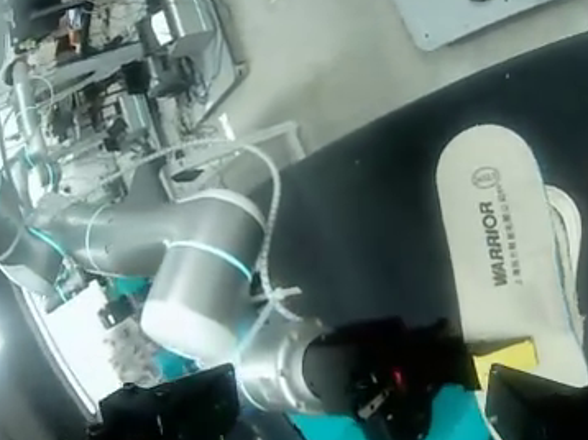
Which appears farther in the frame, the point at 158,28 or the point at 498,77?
the point at 158,28

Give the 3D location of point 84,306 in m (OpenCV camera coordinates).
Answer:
(-3.248, 1.188, 4.468)

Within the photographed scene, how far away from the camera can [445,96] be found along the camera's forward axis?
320mm

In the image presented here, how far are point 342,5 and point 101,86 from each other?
2731mm

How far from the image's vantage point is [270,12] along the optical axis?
142.5 cm

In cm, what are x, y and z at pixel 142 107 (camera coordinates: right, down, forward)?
(-136.2, -98.7, 273.6)

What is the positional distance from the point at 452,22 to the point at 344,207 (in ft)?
2.429

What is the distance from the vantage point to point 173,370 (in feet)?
5.472

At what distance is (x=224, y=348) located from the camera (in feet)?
1.036

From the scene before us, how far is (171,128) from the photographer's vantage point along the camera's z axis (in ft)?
8.605

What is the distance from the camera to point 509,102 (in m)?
0.269

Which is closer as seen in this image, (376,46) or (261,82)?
(376,46)

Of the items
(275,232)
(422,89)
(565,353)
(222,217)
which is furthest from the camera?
(422,89)

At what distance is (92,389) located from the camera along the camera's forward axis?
167.97 inches

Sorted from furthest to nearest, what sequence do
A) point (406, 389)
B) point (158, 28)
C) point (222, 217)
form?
1. point (158, 28)
2. point (222, 217)
3. point (406, 389)

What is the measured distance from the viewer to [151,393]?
0.247 ft

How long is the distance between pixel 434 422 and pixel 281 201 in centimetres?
43.7

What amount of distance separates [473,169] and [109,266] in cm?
42.4

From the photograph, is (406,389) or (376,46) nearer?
(406,389)

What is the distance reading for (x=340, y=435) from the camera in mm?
685

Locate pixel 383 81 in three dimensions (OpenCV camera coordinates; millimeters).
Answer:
(303, -506, 1153)

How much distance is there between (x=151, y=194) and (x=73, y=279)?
0.467 meters

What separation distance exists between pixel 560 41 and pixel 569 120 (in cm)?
7.5
